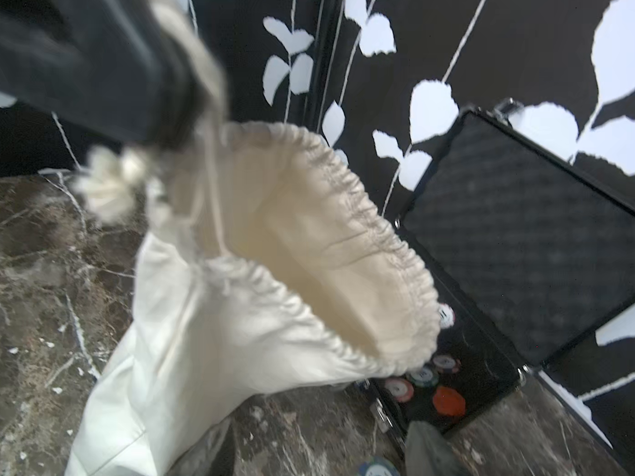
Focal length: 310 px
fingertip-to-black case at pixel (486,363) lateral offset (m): right: 0.234
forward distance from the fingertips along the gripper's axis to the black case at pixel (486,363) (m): 0.261
